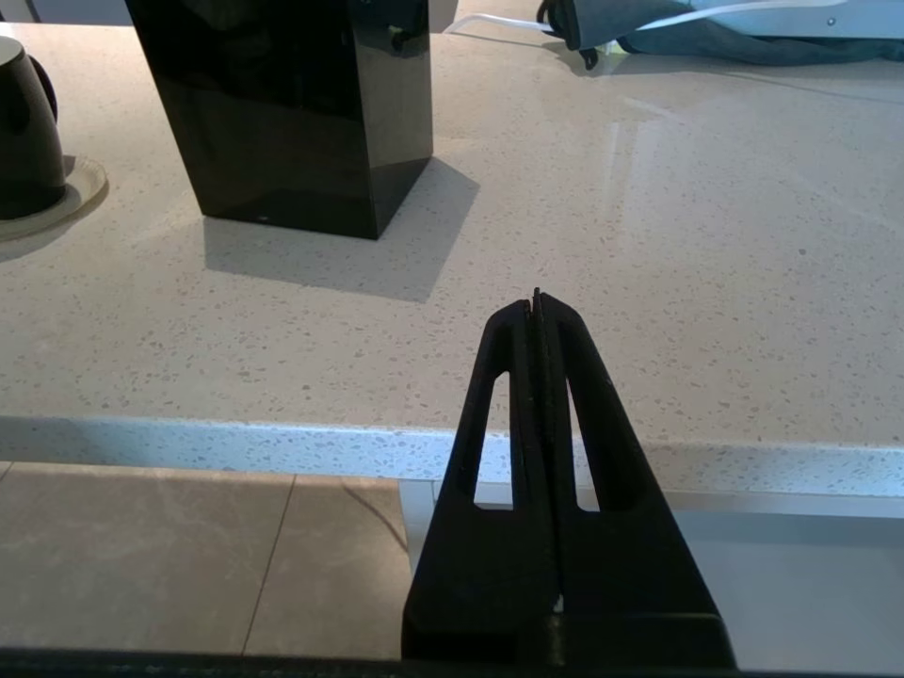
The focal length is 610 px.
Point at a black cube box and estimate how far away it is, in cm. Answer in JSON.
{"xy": [290, 76], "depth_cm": 32.7}
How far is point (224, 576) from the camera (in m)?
1.15
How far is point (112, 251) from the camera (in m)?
0.38
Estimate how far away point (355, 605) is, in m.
1.11
